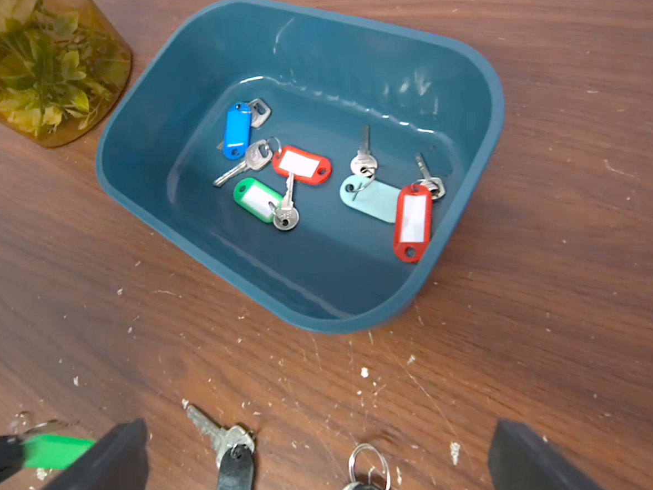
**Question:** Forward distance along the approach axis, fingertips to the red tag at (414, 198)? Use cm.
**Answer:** 16.5

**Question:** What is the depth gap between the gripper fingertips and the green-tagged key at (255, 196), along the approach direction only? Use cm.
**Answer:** 20.6

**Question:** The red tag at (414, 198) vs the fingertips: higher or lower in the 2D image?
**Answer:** higher

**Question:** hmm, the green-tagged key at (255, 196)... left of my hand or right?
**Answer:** left

